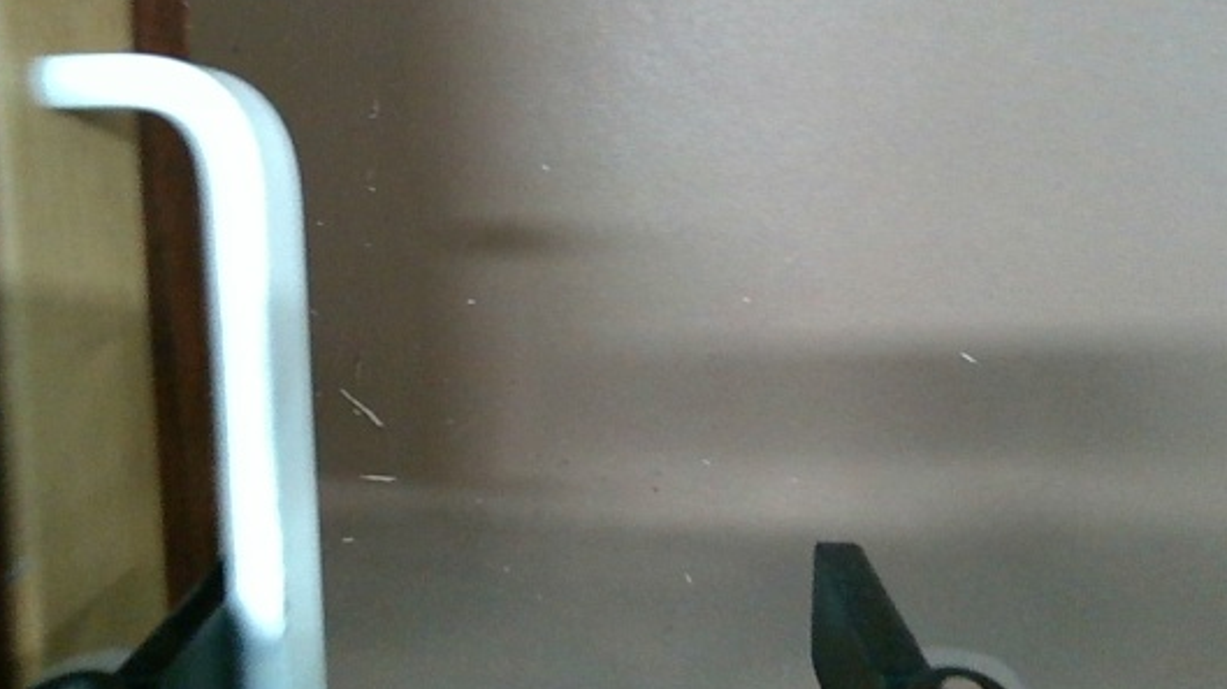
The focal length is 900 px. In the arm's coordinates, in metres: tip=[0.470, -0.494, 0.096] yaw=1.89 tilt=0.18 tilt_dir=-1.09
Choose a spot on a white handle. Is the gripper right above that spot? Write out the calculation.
White handle: at (235, 135)
Where the gripper would land: (633, 409)
Gap right in the image ≈ -0.031 m
Gap up in the image ≈ 0.082 m
Image right, in the arm's axes = (cos(yaw), sin(yaw)) = (cos(1.89), sin(1.89)) = (-0.314, 0.949)
Image up, in the arm's axes = (-sin(yaw), cos(yaw)) = (-0.949, -0.314)
Move = gap right × image right + gap up × image up = -0.031 × (-0.314, 0.949) + 0.082 × (-0.949, -0.314) = (-0.068, -0.055) m
New position = tip + move = (0.470, -0.494) + (-0.068, -0.055) = (0.402, -0.549) m
Length of the move = √((-0.068)² + (-0.055)²) = 0.087 m
Lined up (within 0.02 m)? 0.087 ≥ 0.02, so no
